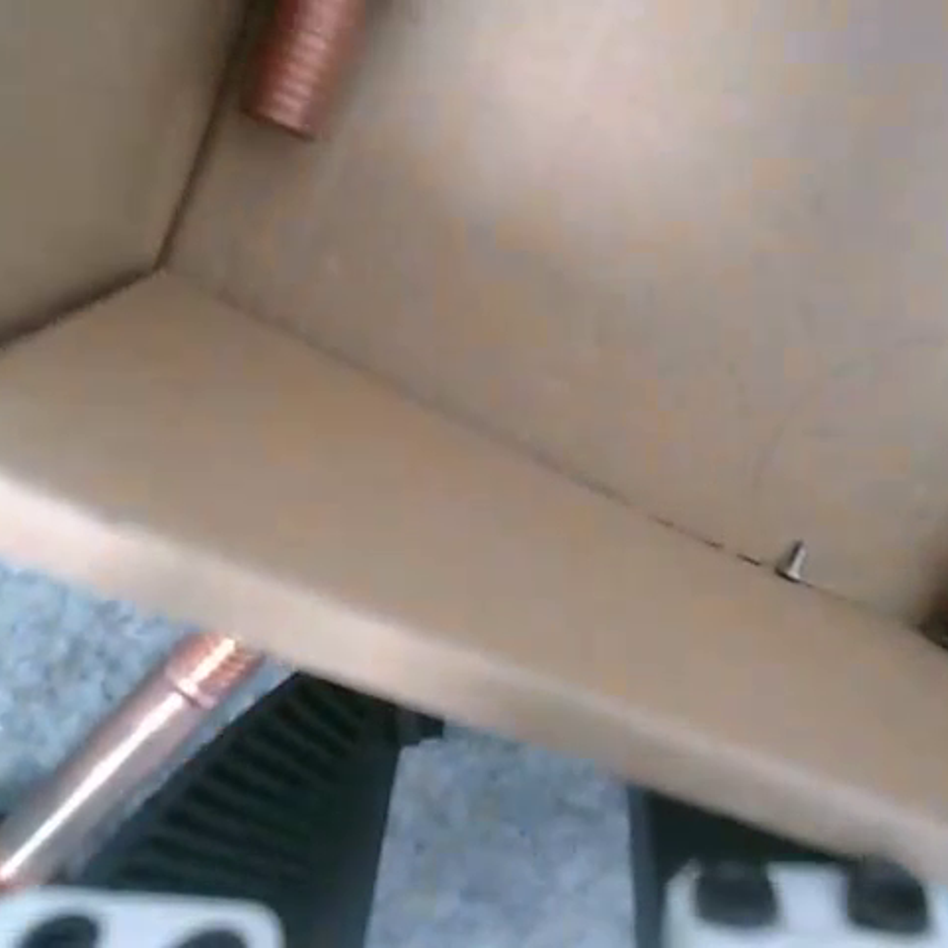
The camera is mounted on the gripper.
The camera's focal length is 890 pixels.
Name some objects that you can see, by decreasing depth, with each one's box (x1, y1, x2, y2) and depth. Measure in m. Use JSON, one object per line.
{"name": "small metal screw", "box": [774, 539, 808, 583], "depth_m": 0.123}
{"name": "copper bolt", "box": [247, 0, 365, 138], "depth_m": 0.085}

